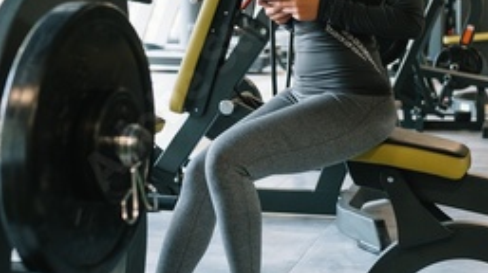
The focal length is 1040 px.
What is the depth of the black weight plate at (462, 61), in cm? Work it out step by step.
Edges: (436, 57), (483, 65)
Physical size: about 28.9 cm
Size in pixels = sqrt((483 - 436)^2 + (65 - 57)^2) = 48 px
Distance = focal length * physical size / size in pixels = 1040 * 28.9 / 48 = 626.2 cm
